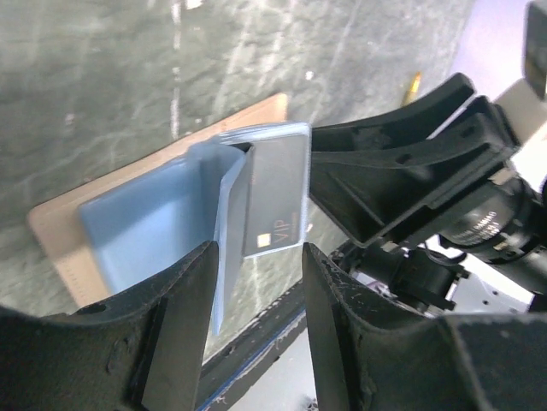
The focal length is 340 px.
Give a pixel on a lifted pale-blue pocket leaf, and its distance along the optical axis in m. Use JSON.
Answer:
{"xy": [224, 215], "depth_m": 0.150}

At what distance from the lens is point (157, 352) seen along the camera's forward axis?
0.075 meters

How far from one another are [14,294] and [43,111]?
7.3 cm

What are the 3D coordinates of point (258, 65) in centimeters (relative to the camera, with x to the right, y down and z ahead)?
(-0.8, -8.2, 19.3)

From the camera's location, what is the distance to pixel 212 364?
29.3 cm

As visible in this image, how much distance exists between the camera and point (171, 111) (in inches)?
6.22

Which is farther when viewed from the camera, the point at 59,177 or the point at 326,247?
the point at 326,247

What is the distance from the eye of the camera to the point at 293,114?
9.55 inches

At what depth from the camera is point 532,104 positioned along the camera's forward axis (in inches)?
7.20

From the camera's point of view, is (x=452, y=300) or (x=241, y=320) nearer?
(x=241, y=320)

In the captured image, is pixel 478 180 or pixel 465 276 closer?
pixel 478 180

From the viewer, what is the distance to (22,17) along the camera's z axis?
0.102 meters

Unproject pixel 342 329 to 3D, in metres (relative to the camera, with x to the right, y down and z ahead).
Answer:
(0.014, 0.025, 0.069)

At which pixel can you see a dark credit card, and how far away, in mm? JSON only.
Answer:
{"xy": [275, 193], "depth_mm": 200}

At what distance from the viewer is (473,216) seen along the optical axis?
19.6 centimetres

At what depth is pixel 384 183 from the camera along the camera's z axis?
0.656 feet

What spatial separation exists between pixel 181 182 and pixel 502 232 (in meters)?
0.191

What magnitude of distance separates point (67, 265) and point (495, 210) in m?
0.227

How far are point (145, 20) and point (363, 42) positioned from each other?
213 millimetres
